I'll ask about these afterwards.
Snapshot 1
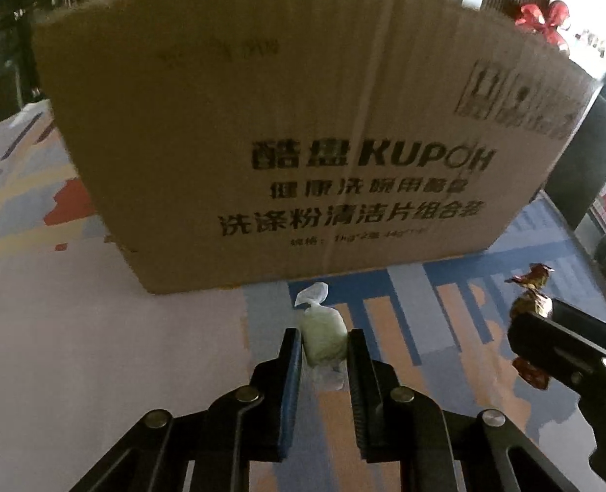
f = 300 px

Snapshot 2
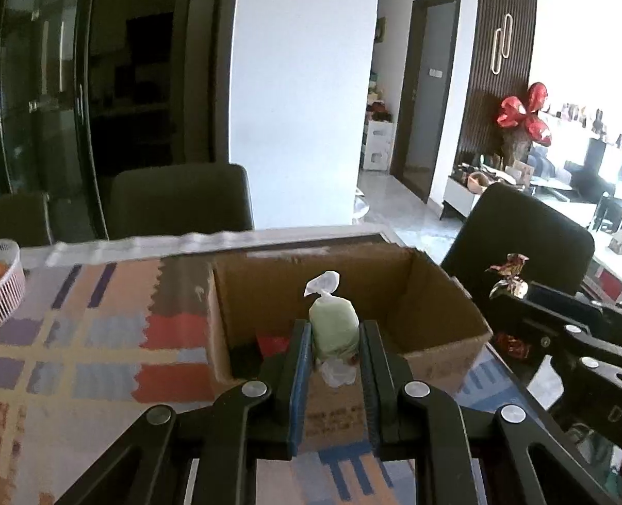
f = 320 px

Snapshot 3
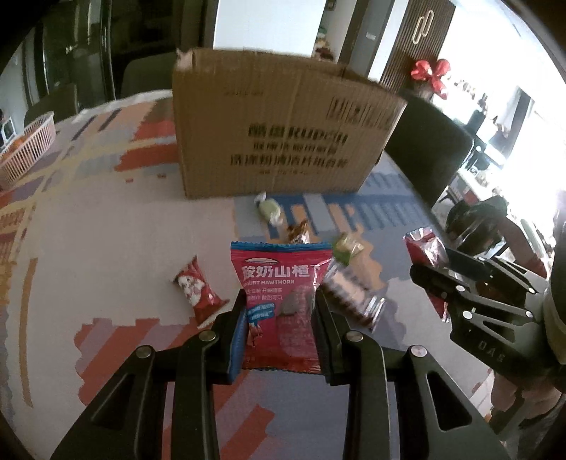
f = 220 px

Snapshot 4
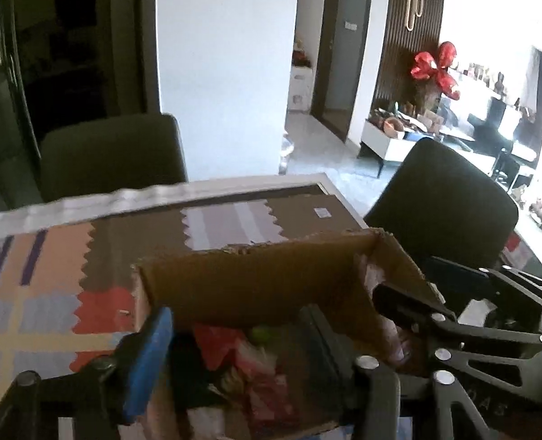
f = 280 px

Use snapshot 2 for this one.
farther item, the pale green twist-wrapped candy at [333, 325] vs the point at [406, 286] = the point at [406, 286]
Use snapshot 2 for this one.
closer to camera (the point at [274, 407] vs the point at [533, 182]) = the point at [274, 407]
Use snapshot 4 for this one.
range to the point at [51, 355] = 0.234m
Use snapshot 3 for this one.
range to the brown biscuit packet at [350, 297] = 0.187m
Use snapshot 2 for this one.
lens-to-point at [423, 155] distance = 3.180m
